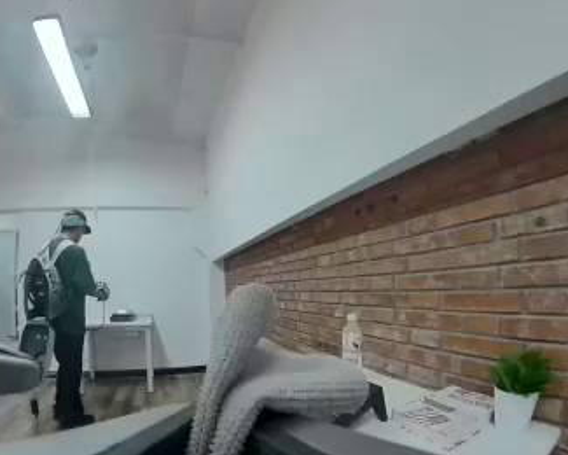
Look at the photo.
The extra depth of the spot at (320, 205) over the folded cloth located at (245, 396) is 45.0 inches.
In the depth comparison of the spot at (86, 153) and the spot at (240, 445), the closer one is the spot at (240, 445).
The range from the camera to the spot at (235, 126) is 90.4 inches.
